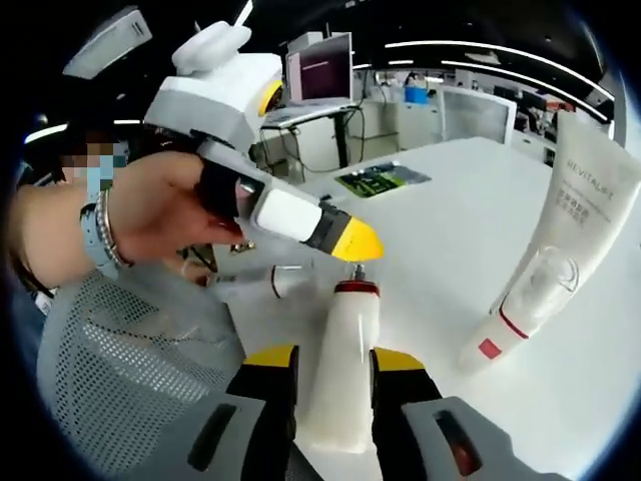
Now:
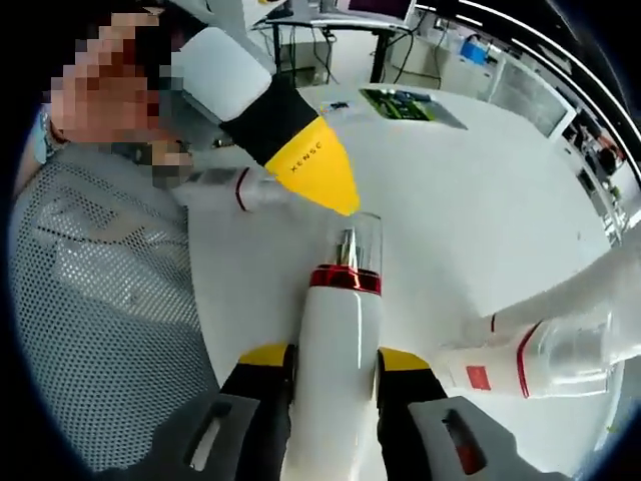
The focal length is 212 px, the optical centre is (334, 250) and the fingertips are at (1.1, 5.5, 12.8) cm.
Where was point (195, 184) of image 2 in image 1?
[234, 283]
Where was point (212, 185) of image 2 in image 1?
[250, 282]
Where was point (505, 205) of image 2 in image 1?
[480, 226]
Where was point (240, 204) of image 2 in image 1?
[276, 293]
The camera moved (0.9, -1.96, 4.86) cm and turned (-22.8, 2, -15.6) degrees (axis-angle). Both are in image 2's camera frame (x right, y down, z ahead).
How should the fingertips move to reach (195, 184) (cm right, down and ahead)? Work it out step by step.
Match in image 1: (234, 283)
Lens distortion: too large to triangulate
Depth by eye ≈ 14.0 cm
Right of the camera ≈ -11.3 cm
Down from the camera ≈ -5.4 cm
From the fingertips = (right, down, depth) − fingertips = (-11.3, -5.4, 14.0) − (1.1, 5.5, 12.8) = (-12.4, -10.9, 1.2) cm
Between the fingers? no
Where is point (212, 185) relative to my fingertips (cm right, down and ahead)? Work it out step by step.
Match in image 1: (250, 282)
Lens distortion: too large to triangulate
Depth by eye ≈ 14.0 cm
Right of the camera ≈ -9.4 cm
Down from the camera ≈ -5.1 cm
From the fingertips = (right, down, depth) − fingertips = (-9.4, -5.1, 14.0) − (1.1, 5.5, 12.8) = (-10.5, -10.6, 1.2) cm
Between the fingers? no
